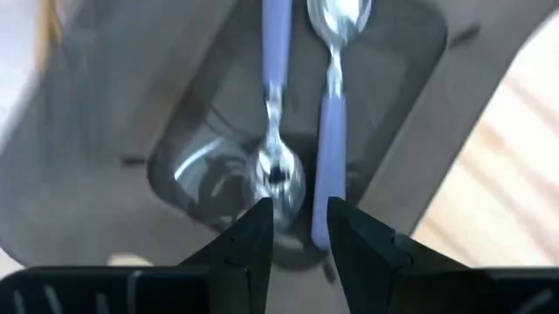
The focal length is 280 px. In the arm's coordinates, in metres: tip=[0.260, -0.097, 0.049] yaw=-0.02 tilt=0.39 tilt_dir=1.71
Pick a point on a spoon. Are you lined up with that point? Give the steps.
Spoon: at (338, 16)
Spot straight below the gripper: (302, 194)
Error right in the image ≈ 0.019 m
Error up in the image ≈ 0.097 m
Image right, in the arm's axes = (cos(yaw), sin(yaw)) = (cos(-0.02), sin(-0.02)) = (1.000, -0.020)
Image up, in the arm's axes = (-sin(yaw), cos(yaw)) = (0.020, 1.000)
Move = error right · image right + error up · image up = 0.019 · (1.000, -0.020) + 0.097 · (0.020, 1.000) = (0.021, 0.097) m
New position = tip + move = (0.260, -0.097) + (0.021, 0.097) = (0.281, 0.000) m
Length of the move = √(0.021² + 0.097²) = 0.099 m
Lined up (within 0.02 m)? 0.099 ≥ 0.02, so no
